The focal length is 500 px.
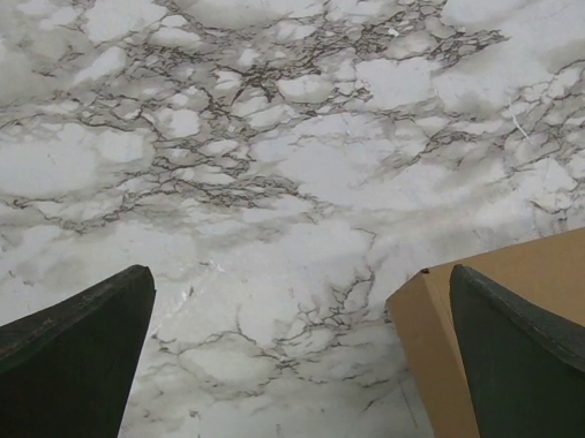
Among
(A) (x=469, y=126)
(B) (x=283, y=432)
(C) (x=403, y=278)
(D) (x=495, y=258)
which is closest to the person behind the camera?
(D) (x=495, y=258)

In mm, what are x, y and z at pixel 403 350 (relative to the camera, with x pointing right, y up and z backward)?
(73, -86, -323)

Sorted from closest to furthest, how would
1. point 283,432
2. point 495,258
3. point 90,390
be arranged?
point 90,390 → point 495,258 → point 283,432

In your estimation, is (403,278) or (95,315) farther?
(403,278)

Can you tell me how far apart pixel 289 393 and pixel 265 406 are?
1.6 cm

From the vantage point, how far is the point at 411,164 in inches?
13.87

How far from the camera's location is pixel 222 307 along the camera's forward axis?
327mm

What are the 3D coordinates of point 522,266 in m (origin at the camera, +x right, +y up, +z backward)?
(0.125, -0.026, -0.264)

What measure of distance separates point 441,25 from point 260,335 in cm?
26.8

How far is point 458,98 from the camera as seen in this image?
0.365 m

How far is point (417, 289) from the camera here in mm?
270

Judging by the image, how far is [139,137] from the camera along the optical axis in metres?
0.351

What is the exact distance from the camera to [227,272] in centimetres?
33.2

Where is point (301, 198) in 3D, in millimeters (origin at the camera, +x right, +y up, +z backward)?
(7, 14, -345)

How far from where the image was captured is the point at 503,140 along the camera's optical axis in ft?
1.177

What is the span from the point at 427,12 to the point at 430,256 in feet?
0.630

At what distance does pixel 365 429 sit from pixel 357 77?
243 mm

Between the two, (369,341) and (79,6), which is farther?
(79,6)

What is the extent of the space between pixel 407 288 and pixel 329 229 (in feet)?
0.256

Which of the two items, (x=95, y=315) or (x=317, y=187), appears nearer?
(x=95, y=315)

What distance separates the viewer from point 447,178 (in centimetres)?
35.1

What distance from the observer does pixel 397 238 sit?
34.0 centimetres

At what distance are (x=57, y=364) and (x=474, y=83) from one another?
35.1 cm
